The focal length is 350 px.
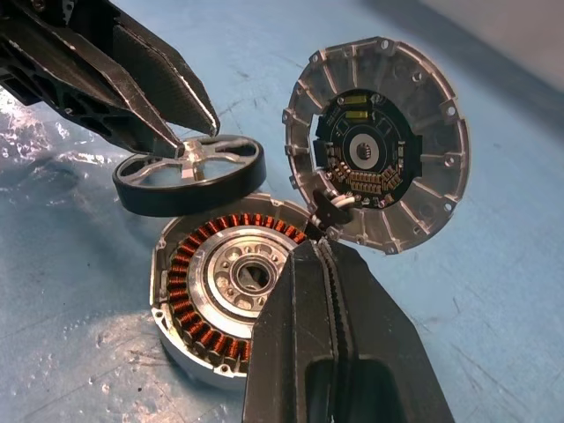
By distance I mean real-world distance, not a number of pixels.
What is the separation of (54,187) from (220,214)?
10.4cm

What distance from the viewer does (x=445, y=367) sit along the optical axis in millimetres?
184

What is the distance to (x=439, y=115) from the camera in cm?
11.8

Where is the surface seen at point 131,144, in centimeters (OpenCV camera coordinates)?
(-6.0, -2.8, 14.3)

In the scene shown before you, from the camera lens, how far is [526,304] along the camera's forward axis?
8.67 inches

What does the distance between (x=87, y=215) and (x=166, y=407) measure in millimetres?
113

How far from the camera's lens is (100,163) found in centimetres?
22.1

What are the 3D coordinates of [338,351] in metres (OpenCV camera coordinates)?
(0.011, 0.025, 0.062)

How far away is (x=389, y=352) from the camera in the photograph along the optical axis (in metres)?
0.06

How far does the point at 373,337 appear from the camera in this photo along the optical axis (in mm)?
63

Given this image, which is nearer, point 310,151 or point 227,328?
point 227,328

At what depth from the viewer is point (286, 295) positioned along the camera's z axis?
0.243 feet

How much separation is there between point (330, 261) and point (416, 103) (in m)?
0.07

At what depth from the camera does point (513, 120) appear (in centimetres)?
37.6

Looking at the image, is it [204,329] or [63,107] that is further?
[204,329]

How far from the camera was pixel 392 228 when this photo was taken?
0.495 ft

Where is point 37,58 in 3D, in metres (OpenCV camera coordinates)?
(-0.079, -0.051, 0.115)

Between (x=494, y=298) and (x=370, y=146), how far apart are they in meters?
0.14

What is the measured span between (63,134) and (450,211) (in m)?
0.24

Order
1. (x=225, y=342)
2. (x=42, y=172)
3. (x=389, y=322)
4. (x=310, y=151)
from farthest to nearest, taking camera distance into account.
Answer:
(x=42, y=172) > (x=310, y=151) > (x=225, y=342) > (x=389, y=322)

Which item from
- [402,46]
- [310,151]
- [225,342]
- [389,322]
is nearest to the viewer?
[389,322]

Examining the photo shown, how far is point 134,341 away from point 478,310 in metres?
0.20

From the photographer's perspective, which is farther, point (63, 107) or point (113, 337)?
point (113, 337)
